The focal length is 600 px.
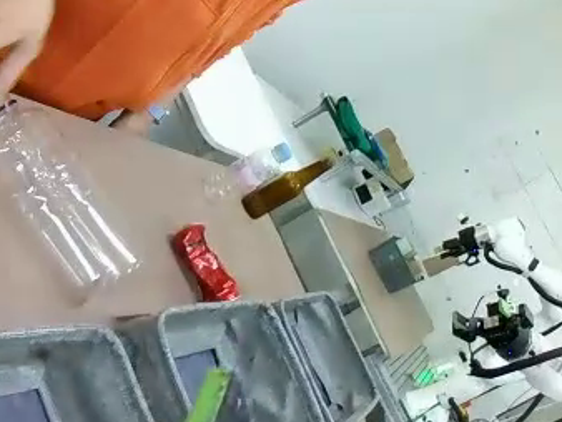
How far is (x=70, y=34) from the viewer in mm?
693

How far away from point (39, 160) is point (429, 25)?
2.988 metres

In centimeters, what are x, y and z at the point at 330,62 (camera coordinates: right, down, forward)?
(27.0, -82.7, 327.2)

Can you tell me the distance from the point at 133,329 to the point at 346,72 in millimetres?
3021

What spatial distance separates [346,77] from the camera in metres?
3.422

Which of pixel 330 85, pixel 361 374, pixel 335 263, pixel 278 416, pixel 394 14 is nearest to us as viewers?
pixel 278 416

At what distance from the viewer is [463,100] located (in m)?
3.425

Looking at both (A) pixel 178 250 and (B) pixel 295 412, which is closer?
(B) pixel 295 412

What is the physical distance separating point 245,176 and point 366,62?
2.407 meters

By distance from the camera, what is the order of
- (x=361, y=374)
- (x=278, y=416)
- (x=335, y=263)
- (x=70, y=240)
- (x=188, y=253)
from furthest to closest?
(x=335, y=263) → (x=361, y=374) → (x=188, y=253) → (x=278, y=416) → (x=70, y=240)

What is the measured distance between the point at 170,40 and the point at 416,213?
9.441 feet

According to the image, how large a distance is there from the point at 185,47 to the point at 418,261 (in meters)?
1.846

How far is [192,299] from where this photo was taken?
82.1cm

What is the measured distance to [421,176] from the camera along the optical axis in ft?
11.361

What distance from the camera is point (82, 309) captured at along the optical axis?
0.605 m

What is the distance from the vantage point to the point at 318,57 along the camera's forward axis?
10.532 ft

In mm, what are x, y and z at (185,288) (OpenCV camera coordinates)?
(-133, 107, 827)

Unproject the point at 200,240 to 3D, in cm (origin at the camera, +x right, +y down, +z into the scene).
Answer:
(-11.7, 4.2, 86.8)

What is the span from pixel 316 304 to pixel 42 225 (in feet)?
1.971

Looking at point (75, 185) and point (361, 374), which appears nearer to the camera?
point (75, 185)

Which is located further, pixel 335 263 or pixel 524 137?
pixel 524 137

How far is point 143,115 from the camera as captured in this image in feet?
3.008

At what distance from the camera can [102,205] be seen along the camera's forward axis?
742mm
